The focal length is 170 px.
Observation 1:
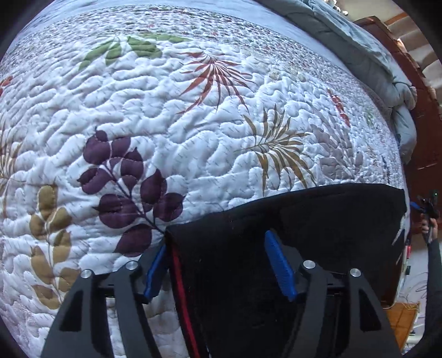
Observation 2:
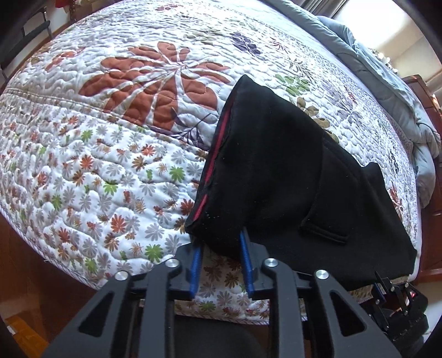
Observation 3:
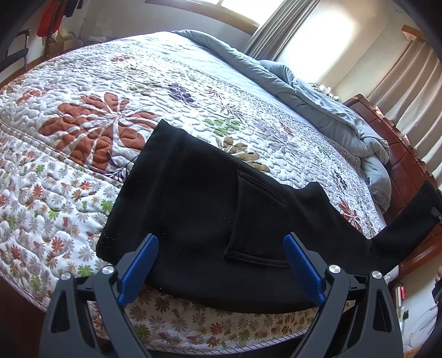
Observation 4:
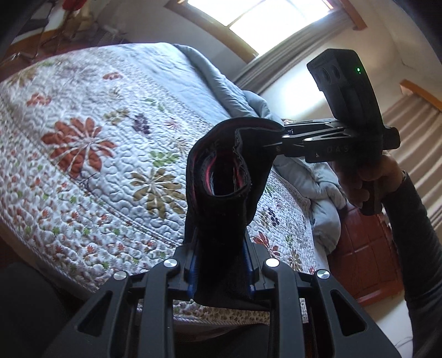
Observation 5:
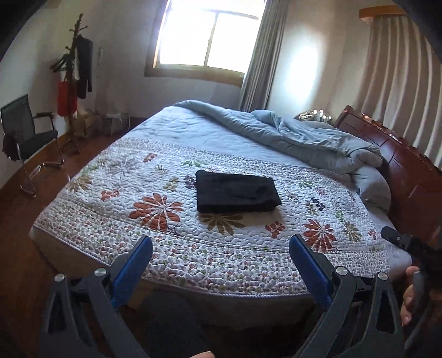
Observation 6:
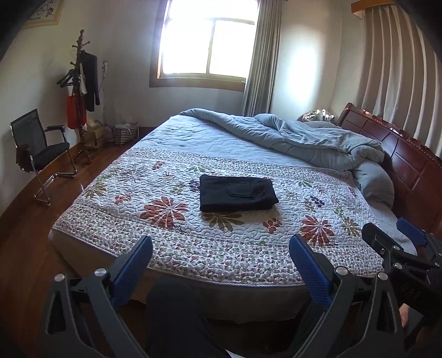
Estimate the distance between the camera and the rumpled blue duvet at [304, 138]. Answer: approximately 1166mm
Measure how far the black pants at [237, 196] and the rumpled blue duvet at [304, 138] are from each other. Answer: approximately 867mm
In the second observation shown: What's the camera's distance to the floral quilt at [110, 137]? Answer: approximately 128mm
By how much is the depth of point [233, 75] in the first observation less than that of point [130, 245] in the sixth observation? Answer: 302mm
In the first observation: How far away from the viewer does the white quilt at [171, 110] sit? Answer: approximately 121mm
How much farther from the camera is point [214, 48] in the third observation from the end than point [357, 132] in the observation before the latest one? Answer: 212mm
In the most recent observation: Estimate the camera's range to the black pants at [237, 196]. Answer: approximately 681mm
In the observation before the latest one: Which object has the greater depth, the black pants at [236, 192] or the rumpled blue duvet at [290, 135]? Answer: the rumpled blue duvet
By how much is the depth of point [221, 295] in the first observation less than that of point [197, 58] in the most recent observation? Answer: 1778mm
